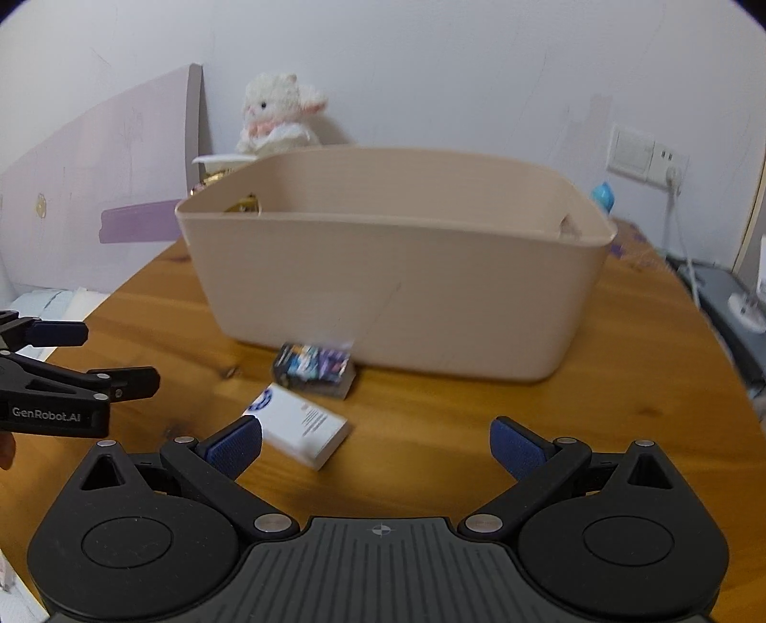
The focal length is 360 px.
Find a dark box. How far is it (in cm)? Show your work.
Pixel: (314, 369)
Edge pixels: (273, 363), (354, 377)
Apparent size = √((354 - 273)² + (377 - 363)²) = 82 px
True size ≈ 5.6 cm
Distance = focal length × true size / apparent size = 360 × 5.6 / 82 = 24.6 cm
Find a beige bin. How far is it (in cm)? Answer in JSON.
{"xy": [398, 268], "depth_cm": 18.3}
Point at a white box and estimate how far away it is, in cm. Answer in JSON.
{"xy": [301, 426], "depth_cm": 20.4}
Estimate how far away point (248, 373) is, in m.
0.258
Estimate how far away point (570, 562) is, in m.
0.043
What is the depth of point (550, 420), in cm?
21.7
